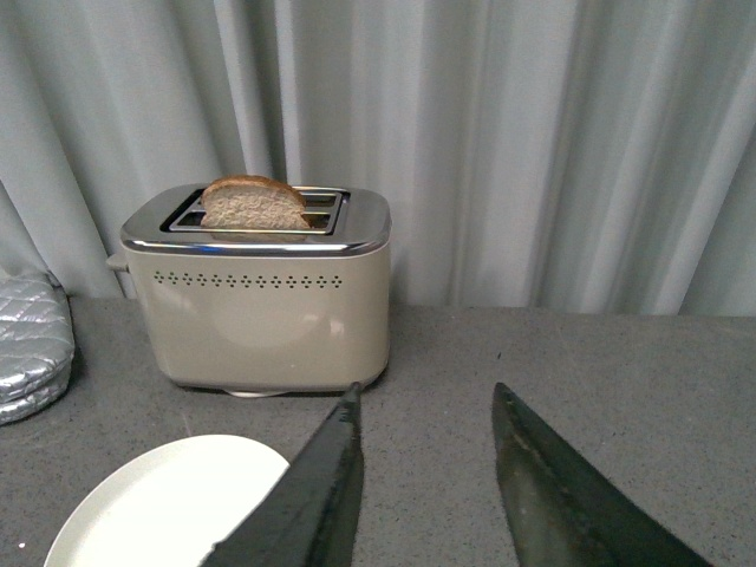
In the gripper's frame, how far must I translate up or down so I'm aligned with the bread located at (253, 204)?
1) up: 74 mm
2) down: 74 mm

2

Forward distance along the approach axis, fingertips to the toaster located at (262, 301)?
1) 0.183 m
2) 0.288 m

2

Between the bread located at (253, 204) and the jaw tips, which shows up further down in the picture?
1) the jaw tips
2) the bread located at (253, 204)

1

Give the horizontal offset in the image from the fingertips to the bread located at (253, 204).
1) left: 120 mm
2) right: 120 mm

1

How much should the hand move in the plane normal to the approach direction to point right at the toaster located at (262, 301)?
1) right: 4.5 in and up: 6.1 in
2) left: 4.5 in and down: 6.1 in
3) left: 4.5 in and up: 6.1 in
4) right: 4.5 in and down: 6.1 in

2

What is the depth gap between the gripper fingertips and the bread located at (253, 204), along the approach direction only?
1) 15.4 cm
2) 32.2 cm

2

